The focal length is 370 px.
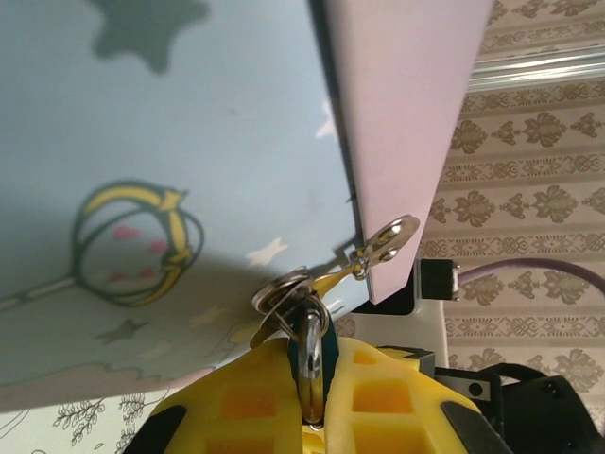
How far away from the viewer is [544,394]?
216mm

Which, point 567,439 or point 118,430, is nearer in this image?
point 118,430

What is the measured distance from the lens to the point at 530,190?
0.664m

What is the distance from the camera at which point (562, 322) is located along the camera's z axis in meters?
0.617

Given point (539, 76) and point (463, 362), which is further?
point (539, 76)

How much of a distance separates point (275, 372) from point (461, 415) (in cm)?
3.6

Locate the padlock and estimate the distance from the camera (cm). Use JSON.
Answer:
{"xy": [312, 377], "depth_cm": 6.9}

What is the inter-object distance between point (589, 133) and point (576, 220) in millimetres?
164

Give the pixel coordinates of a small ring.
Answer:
(282,290)

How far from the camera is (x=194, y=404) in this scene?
0.212ft

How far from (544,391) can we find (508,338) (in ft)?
1.532

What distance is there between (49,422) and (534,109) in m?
0.818

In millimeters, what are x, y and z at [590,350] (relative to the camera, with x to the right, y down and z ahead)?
(470, 203, 602)

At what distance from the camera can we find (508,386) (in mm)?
232

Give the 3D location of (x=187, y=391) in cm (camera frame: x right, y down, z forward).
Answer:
(-2.2, 3.1, 6.9)

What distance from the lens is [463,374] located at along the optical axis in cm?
18.1

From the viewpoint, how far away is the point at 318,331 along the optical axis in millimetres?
72

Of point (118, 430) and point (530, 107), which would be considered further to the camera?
point (530, 107)

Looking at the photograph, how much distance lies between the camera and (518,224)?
0.658 meters
